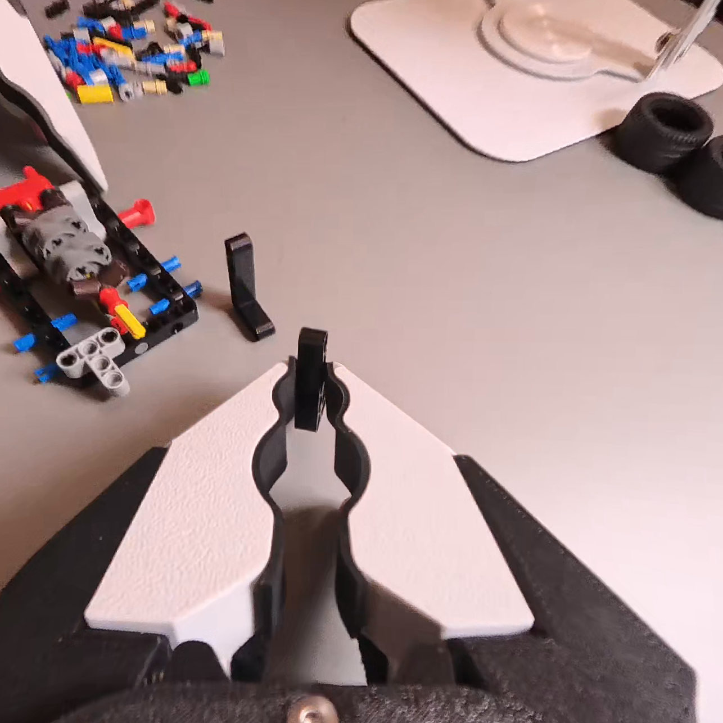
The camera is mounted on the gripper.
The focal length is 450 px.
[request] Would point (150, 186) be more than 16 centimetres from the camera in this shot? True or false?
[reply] True.
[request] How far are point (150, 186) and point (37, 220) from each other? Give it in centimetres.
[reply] 7.0 centimetres.
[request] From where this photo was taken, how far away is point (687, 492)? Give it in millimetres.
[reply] 188 millimetres.
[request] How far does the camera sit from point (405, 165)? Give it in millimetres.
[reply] 262 millimetres.
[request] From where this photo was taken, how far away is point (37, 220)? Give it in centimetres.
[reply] 16.3 centimetres.
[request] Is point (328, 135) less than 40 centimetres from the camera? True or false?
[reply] True.
